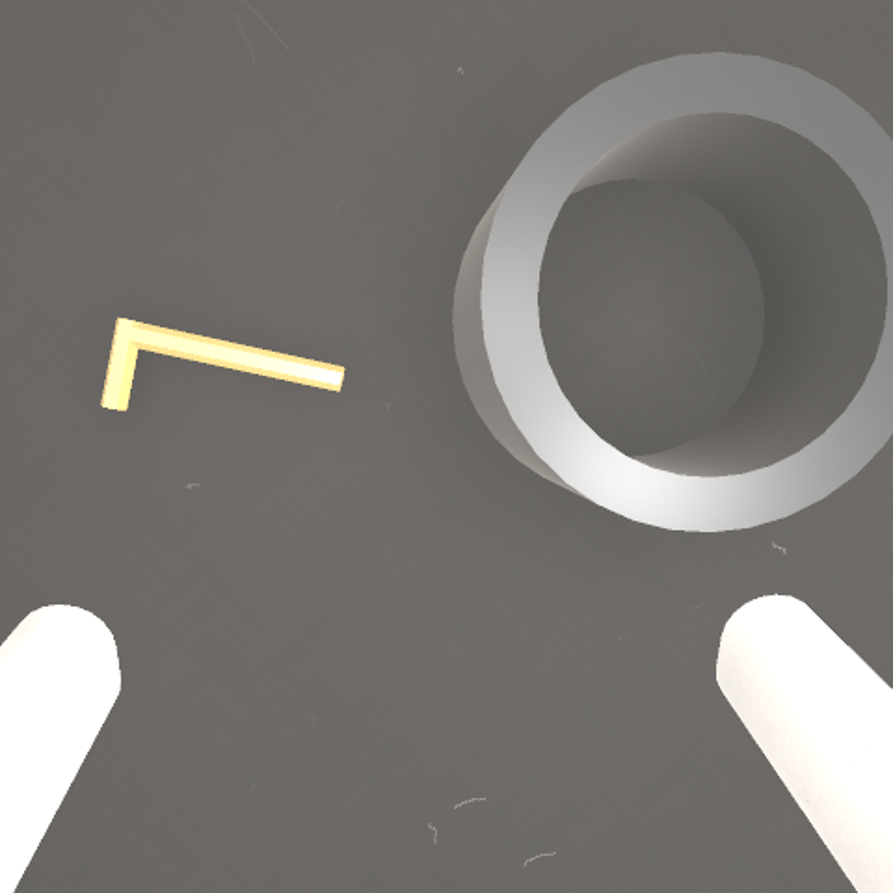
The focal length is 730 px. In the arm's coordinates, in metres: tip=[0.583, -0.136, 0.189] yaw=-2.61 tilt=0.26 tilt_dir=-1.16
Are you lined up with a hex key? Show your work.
Hex key: pixel (203, 352)
Spot straight below the gripper: (392, 517)
Offset right in the image: about -0.049 m
Offset up in the image: about 0.045 m
Image right, in the arm's axes = (cos(yaw), sin(yaw)) = (cos(-2.61), sin(-2.61)) = (-0.862, -0.507)
Image up, in the arm's axes = (-sin(yaw), cos(yaw)) = (0.507, -0.862)
Move = offset right * image right + offset up * image up = -0.049 * (-0.862, -0.507) + 0.045 * (0.507, -0.862) = (0.065, -0.014) m
Target = tip + move = (0.583, -0.136) + (0.065, -0.014) = (0.648, -0.150) m
Distance to move = sqrt(0.065^2 + (-0.014)^2) = 0.066 m
Lined up (within 0.02 m)? 0.066 >= 0.02, so no
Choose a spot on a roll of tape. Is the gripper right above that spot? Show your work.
Roll of tape: pixel (808, 253)
Spot straight below the gripper: (392, 517)
Offset right in the image: about 0.101 m
Offset up in the image: about 0.068 m
Image right, in the arm's axes = (cos(yaw), sin(yaw)) = (cos(-2.61), sin(-2.61)) = (-0.862, -0.507)
Image up, in the arm's axes = (-sin(yaw), cos(yaw)) = (0.507, -0.862)
Move = offset right * image right + offset up * image up = 0.101 * (-0.862, -0.507) + 0.068 * (0.507, -0.862) = (-0.053, -0.110) m
Target = tip + move = (0.583, -0.136) + (-0.053, -0.110) = (0.530, -0.246) m
Distance to move = sqrt((-0.053)^2 + (-0.110)^2) = 0.122 m
Lined up (within 0.02 m)? 0.122 >= 0.02, so no
